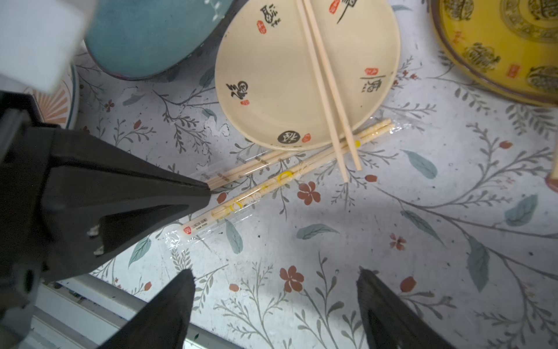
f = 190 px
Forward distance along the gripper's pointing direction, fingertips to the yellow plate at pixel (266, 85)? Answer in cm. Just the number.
13.3
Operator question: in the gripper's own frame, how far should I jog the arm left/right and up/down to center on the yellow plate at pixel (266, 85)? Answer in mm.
left by 11, up by 73
